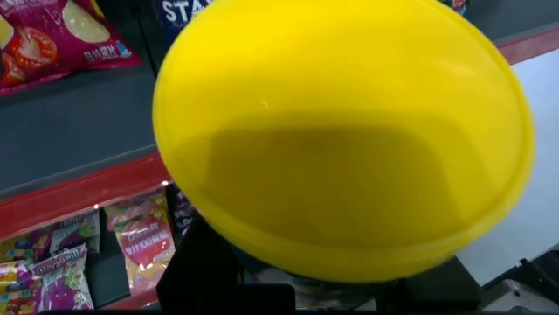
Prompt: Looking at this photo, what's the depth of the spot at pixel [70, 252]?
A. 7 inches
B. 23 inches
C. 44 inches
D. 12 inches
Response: B. 23 inches

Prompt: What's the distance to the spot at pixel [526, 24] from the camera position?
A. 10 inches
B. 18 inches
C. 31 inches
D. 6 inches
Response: B. 18 inches

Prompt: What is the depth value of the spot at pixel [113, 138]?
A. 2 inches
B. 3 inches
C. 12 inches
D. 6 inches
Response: C. 12 inches

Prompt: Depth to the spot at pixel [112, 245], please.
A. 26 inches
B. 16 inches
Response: A. 26 inches

